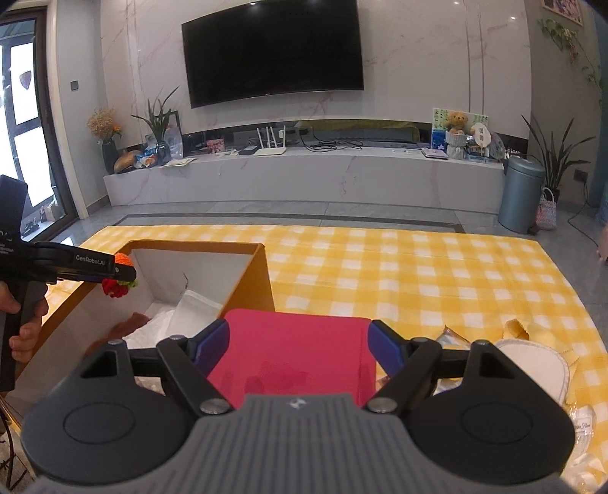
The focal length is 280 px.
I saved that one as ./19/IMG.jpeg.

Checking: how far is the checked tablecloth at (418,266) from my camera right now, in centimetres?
44 centimeters
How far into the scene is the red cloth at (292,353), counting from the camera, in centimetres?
18 centimeters
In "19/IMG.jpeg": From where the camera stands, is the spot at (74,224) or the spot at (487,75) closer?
The spot at (487,75)
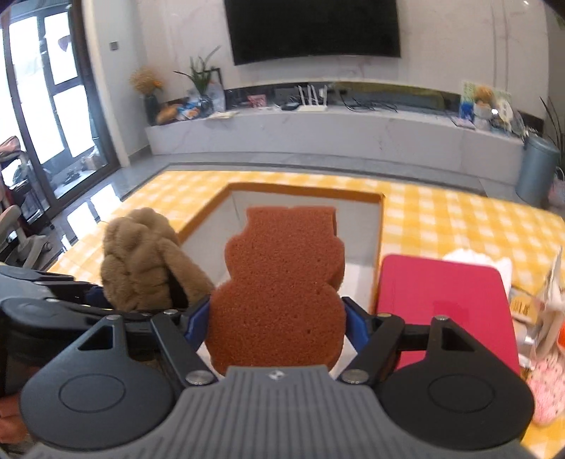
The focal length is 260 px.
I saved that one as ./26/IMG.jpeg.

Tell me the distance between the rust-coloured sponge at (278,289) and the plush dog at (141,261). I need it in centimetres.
10 centimeters
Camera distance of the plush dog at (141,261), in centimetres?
15 centimeters
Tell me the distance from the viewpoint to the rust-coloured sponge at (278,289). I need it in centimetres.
11 centimeters
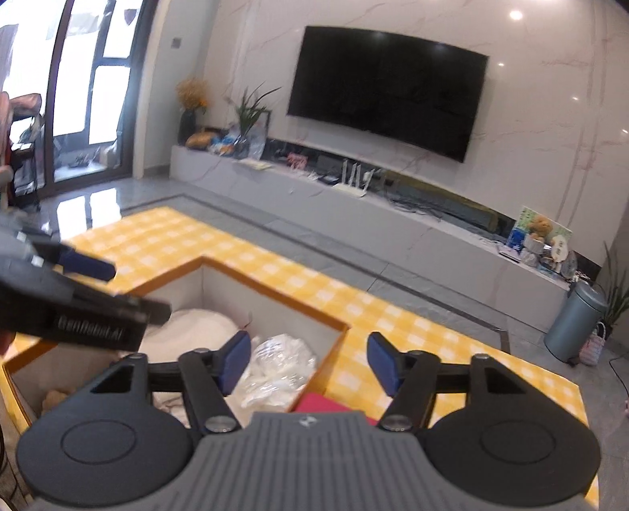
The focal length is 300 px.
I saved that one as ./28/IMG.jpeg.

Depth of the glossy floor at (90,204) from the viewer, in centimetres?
169 centimeters
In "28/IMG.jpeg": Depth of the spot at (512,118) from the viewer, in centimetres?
133 centimeters
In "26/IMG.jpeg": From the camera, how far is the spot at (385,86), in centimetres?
148 centimeters
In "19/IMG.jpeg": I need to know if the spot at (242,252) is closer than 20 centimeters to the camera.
No
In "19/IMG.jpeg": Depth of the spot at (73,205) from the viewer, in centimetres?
202 centimeters
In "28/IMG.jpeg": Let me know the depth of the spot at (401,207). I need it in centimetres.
172 centimeters
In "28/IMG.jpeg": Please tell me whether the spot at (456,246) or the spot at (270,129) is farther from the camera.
The spot at (270,129)
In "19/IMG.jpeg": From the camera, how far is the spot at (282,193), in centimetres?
178 centimeters
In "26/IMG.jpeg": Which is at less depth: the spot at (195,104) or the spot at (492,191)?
The spot at (492,191)
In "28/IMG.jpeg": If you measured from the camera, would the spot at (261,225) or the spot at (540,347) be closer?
The spot at (540,347)
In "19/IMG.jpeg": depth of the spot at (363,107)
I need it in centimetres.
159 centimeters
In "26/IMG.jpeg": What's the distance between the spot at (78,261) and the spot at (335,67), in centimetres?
181 centimeters
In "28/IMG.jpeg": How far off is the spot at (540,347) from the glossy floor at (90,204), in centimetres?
297 centimeters
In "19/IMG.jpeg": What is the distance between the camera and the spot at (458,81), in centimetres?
131 centimeters
